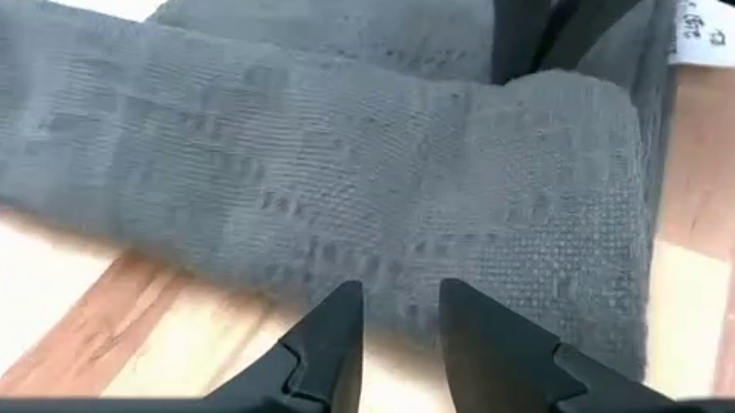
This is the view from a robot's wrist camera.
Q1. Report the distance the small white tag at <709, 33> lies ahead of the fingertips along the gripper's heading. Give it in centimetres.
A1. Looks like 14.5 centimetres.

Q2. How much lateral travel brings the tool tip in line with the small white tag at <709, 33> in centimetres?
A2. Estimate: 14.9 centimetres to the right.

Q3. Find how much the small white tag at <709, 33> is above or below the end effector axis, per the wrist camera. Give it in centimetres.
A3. You need 5.9 centimetres up.

